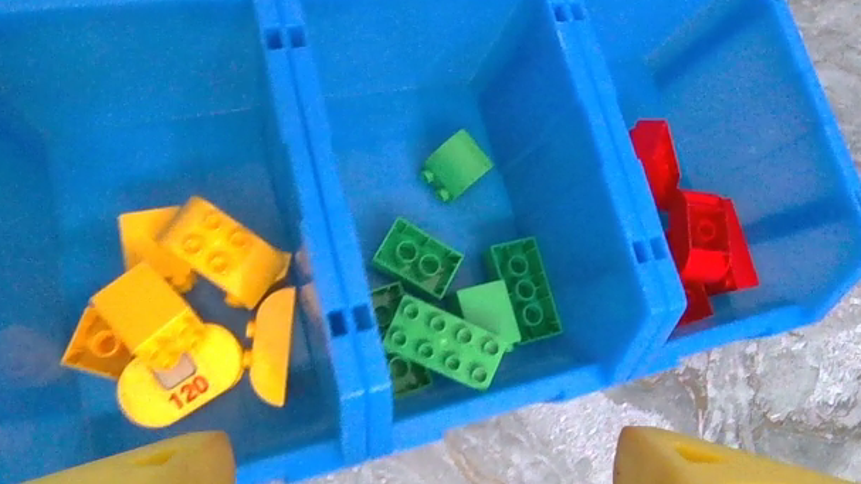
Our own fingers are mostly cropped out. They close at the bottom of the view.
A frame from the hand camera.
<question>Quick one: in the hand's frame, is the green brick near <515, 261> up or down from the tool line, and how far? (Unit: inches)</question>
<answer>3.5 in down</answer>
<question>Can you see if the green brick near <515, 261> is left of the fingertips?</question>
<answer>No</answer>
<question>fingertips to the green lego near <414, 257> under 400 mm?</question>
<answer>Yes</answer>
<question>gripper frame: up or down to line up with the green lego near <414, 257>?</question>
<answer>Down</answer>
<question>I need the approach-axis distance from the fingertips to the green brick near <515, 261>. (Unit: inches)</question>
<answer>Roughly 10.0 in</answer>
